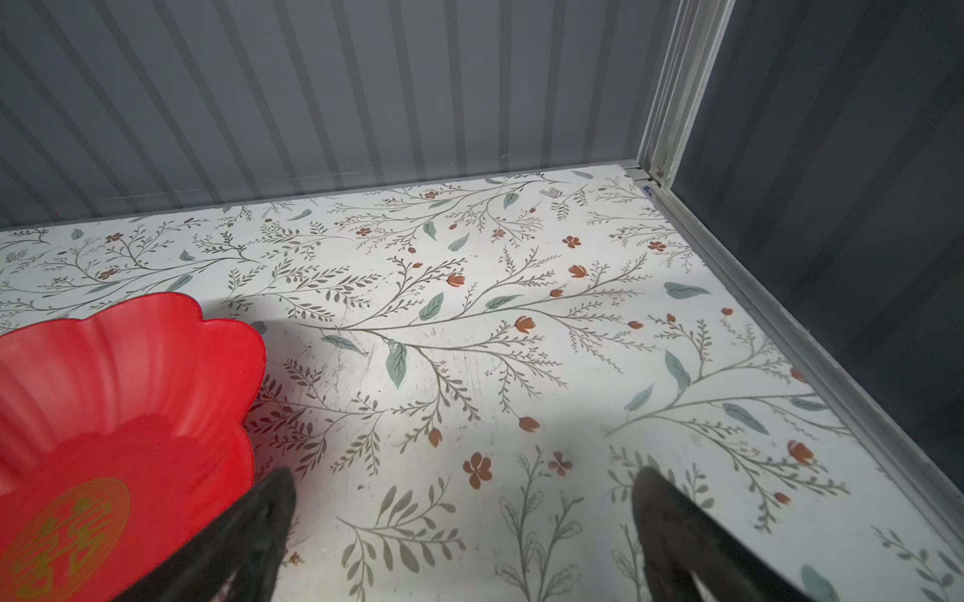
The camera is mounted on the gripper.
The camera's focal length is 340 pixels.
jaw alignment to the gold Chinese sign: left 21 cm / down 10 cm
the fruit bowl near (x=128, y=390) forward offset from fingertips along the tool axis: 12 cm
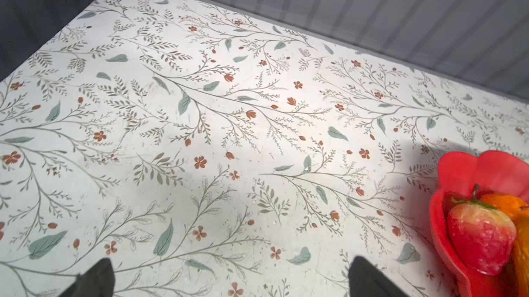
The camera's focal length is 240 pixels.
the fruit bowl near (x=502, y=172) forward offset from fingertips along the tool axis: 19 cm
